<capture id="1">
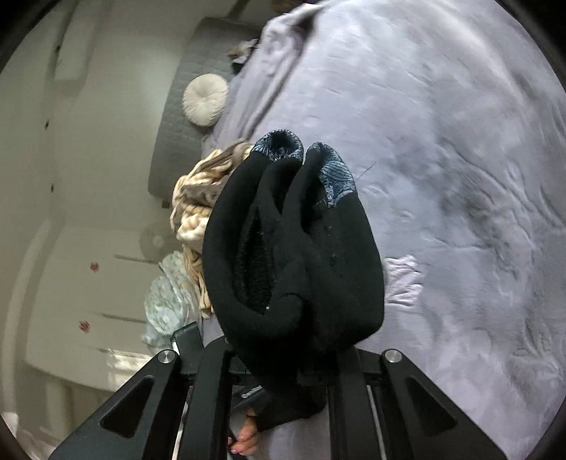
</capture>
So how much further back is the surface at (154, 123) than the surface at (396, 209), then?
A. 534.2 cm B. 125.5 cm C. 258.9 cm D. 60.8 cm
B

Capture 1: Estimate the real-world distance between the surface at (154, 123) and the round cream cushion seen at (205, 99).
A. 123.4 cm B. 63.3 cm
B

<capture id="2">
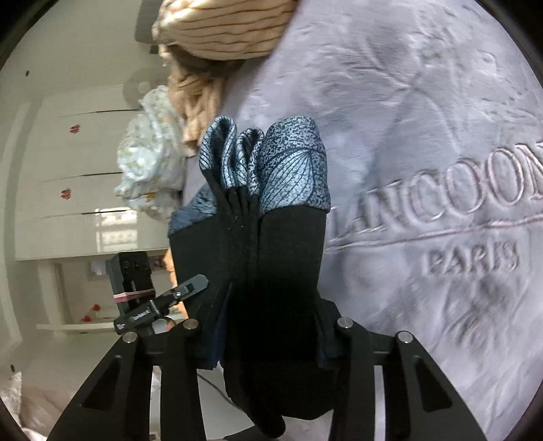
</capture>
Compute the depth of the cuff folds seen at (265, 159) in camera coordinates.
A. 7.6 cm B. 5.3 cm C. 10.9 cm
C

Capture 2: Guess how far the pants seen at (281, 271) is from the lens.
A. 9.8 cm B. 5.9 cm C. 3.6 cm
A

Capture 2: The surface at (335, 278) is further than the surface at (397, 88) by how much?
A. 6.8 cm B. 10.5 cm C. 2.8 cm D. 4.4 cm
A

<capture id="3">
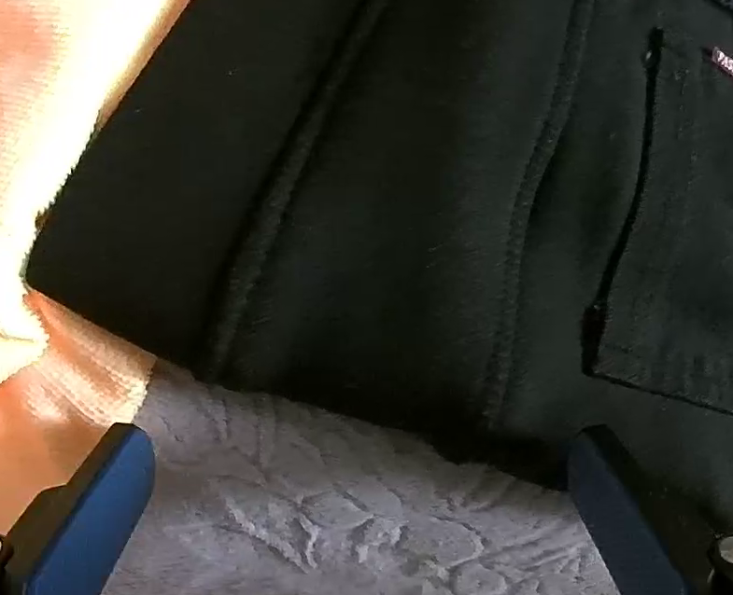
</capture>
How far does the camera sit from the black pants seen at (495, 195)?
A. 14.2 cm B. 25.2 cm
A

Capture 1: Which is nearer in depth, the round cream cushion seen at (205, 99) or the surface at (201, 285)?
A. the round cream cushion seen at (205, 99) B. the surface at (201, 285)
B

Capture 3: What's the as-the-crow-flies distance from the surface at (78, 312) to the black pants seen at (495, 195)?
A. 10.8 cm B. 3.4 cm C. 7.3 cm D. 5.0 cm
A

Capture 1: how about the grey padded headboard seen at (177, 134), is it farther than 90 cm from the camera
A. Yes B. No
A

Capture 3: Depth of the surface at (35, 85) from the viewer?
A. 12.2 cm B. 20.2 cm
A

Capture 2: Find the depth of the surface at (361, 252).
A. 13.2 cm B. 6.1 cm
A

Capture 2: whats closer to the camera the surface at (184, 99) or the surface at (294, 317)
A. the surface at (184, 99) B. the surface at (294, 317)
B

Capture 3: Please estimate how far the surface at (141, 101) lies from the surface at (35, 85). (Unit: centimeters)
3.0 cm

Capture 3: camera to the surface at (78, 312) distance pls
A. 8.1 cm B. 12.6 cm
B

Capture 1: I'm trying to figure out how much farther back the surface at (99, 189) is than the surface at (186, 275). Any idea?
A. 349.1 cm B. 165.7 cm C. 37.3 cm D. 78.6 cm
D

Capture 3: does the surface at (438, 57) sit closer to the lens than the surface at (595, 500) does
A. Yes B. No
B

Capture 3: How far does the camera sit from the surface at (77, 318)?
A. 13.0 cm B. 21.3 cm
A

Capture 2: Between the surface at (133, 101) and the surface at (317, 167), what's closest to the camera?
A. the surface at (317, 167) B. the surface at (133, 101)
A

